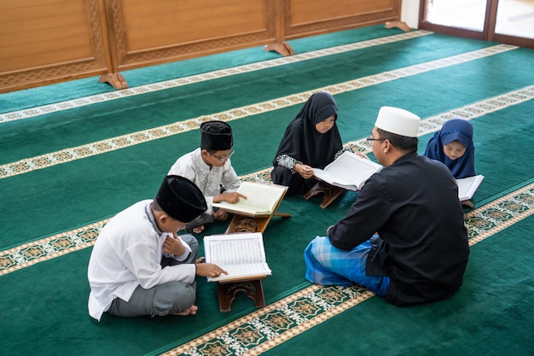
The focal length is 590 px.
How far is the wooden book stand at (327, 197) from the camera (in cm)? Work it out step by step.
Opposite edges: (303, 196), (345, 189)
True span: about 25.4 cm
Span in the image = sqrt((345 - 303)^2 + (196 - 189)^2) = 43 px
Distance from the camera = focal length * true span / span in the image = 590 * 25.4 / 43 = 348.5 cm
